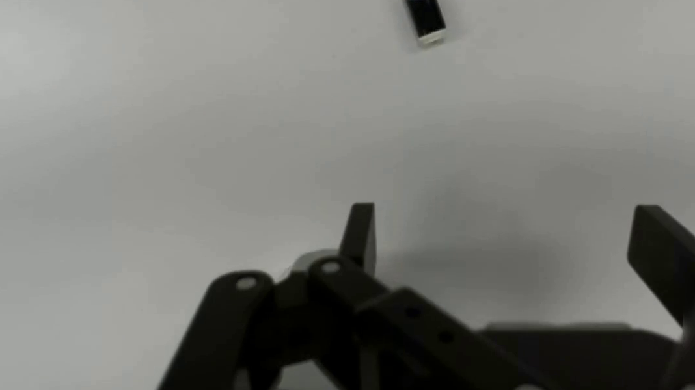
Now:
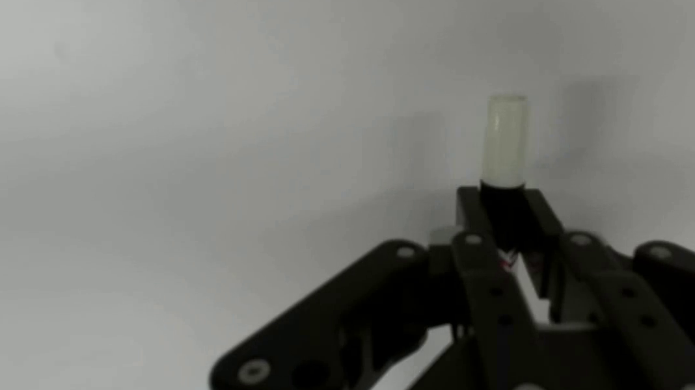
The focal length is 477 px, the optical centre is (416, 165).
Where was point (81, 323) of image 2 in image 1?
[3, 162]
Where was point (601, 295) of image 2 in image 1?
on the gripper
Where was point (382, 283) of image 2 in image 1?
on the gripper
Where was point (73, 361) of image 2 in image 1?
out of view
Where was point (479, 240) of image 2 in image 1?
on the gripper
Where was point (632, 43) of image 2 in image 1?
out of view
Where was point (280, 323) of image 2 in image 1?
on the gripper
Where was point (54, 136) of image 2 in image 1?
out of view
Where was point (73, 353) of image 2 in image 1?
out of view
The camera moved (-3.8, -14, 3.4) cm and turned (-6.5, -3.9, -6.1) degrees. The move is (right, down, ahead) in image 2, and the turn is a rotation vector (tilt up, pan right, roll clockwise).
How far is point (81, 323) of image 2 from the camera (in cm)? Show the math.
Same point in image 1: (3, 162)
Lens distortion: small
Corrected for the turn = (3, 162) rotated by (6.5, 3.9, 6.1) degrees = (58, 69)
Shift in y = 69 − 323 = -254 px
Pixels from centre = 69 − 165 = -96 px
Depth = (focal length × move down − pixels from centre × move ahead) / shift = (477 × (-14) − (-96) × 3.4) / (-254) = (-6678 − (-326.4)) / (-254) = -6351.6 / (-254) = 25.0 cm
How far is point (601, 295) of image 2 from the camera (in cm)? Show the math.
Same point in image 1: it moves with the camera, so can't triangulate
Depth by eye ≈ 9.7 cm
